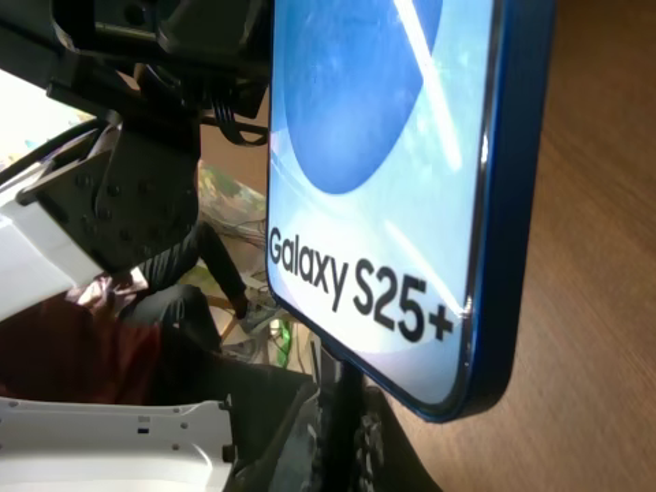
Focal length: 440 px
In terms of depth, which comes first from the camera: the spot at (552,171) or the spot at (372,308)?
the spot at (372,308)
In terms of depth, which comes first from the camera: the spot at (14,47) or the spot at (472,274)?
the spot at (472,274)
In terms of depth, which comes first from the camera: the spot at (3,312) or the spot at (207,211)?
the spot at (3,312)
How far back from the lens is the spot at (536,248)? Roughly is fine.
407 millimetres
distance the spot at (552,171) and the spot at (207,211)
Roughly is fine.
2030 millimetres
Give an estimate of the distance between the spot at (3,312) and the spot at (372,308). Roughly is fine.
241 millimetres
